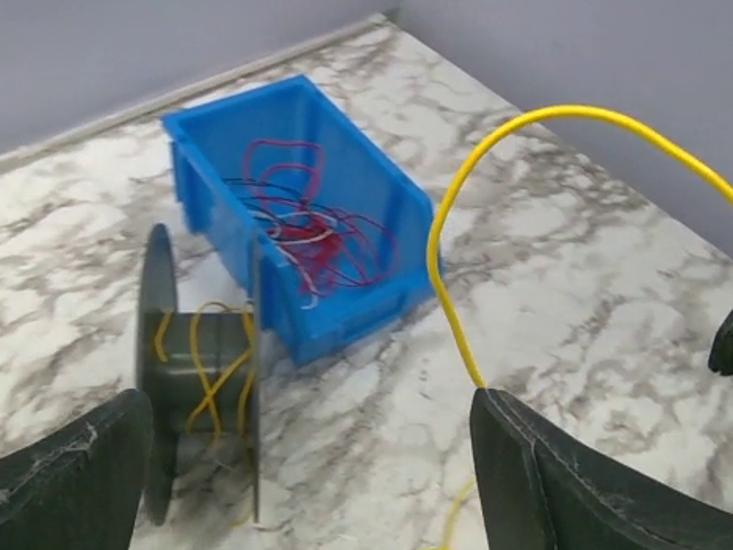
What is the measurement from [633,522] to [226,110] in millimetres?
602

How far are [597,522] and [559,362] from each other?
1.870 ft

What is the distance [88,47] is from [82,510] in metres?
0.711

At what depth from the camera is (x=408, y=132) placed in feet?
2.680

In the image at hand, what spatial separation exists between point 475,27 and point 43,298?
2.145 feet

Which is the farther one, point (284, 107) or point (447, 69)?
point (447, 69)

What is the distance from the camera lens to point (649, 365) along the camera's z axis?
2.090 feet

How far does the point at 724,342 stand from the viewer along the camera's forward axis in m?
0.177

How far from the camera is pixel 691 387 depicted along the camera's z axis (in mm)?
627

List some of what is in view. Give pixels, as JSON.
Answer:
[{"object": "yellow wire", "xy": [577, 110]}]

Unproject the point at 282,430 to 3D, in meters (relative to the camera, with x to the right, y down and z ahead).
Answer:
(-0.068, 0.126, 0.543)

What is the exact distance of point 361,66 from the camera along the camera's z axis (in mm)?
897

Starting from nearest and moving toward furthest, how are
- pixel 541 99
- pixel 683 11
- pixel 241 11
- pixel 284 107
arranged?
pixel 284 107, pixel 683 11, pixel 241 11, pixel 541 99

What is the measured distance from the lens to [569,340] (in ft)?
2.110

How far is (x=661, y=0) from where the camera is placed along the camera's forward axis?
73.5 cm

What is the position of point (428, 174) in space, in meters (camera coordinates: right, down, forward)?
(0.069, -0.112, 0.773)

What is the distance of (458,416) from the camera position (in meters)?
0.573

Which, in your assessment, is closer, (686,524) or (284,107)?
(686,524)
